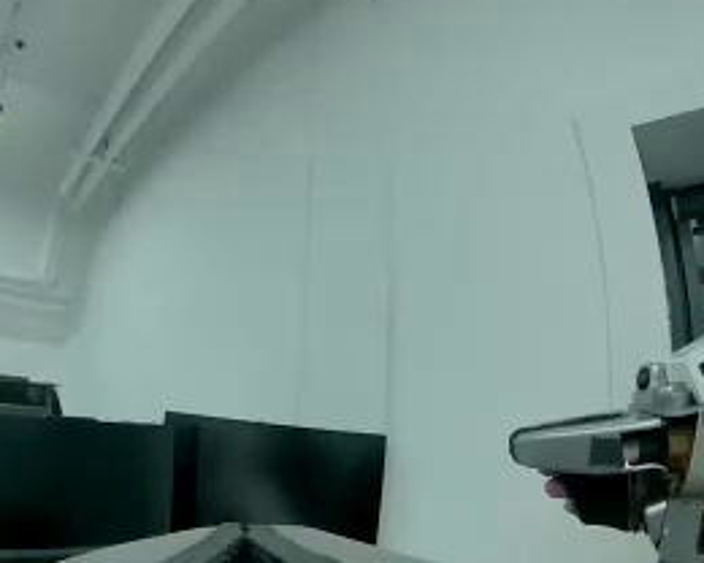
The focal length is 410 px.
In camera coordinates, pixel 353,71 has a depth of 1.337 metres.
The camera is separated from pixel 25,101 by 2.350 metres.
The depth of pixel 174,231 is 2.063 metres.
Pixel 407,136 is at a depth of 1.118 metres.
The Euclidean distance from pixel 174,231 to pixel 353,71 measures 1.281 metres.
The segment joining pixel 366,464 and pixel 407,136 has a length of 0.843 metres.
